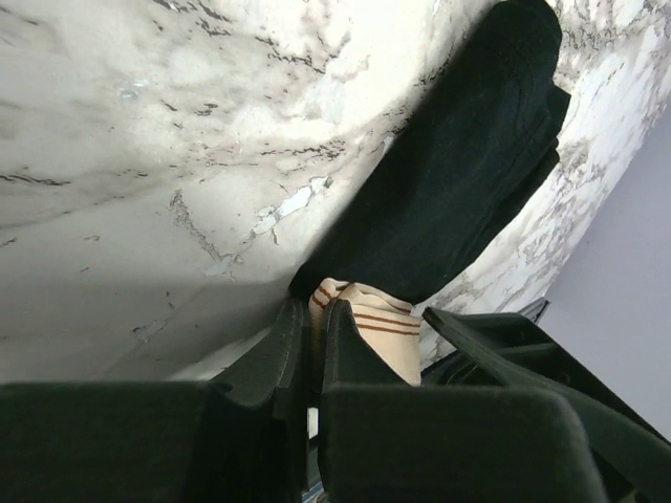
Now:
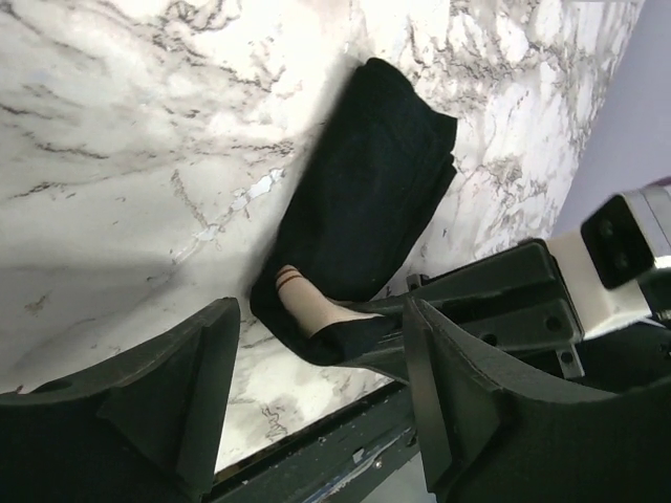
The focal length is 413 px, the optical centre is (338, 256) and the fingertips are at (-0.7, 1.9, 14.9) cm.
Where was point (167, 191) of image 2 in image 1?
[164, 220]
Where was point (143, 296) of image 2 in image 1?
[127, 349]
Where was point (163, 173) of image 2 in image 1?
[158, 197]
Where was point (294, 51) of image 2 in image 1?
[365, 12]
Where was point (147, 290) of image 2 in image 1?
[133, 342]
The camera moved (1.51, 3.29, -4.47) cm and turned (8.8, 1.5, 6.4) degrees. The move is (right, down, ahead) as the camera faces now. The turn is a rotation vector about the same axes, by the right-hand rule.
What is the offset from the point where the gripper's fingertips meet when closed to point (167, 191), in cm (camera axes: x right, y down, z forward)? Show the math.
In image 1: (164, 220)
Lens distortion: small
Without the rotation = (164, 220) rotated by (-8.8, -1.5, -6.4) degrees = (151, 304)
Shift in y = 304 - 191 = 113 px
Pixels from centre = 304 - 256 = 48 px
Depth = (focal length * move down - pixels from centre * move ahead) / shift = (413 * 3.29 - 48 * (-4.47)) / 113 = (1358.77 - (-214.56)) / 113 = 1573.33 / 113 = 13.9 cm
Right of the camera = (x - centre x) * depth / focal length = (167 - 338) * 13.9 / 413 = -5.8 cm
Down from the camera = (y - centre y) * depth / focal length = (191 - 256) * 13.9 / 413 = -2.2 cm
From the fingertips = (right, down, depth) - fingertips = (-5.8, -2.2, 13.9) - (-0.7, 1.9, 14.9) = (-5.1, -4.1, -1.0) cm
Between the fingers? no
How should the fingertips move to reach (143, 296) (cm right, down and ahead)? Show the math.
In image 1: (127, 349)
Lens distortion: small
Without the rotation = (127, 349) rotated by (-8.8, -1.5, -6.4) degrees = (118, 446)
Shift in y = 446 - 296 = 150 px
Pixels from centre = 446 - 256 = 190 px
Depth = (focal length * move down - pixels from centre * move ahead) / shift = (413 * 3.29 - 190 * (-4.47)) / 150 = (1358.77 - (-849.3)) / 150 = 2208.07 / 150 = 14.7 cm
Right of the camera = (x - centre x) * depth / focal length = (143 - 338) * 14.7 / 413 = -6.9 cm
Down from the camera = (y - centre y) * depth / focal length = (296 - 256) * 14.7 / 413 = 1.4 cm
From the fingertips = (right, down, depth) - fingertips = (-6.9, 1.4, 14.7) - (-0.7, 1.9, 14.9) = (-6.2, -0.5, -0.2) cm
Between the fingers? no
